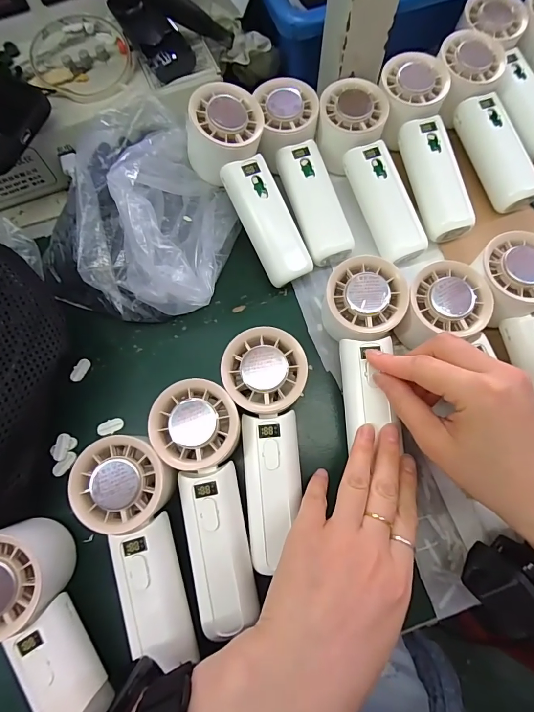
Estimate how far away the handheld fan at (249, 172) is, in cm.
30.7
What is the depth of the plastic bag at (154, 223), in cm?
29.2
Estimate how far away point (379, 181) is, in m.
0.31
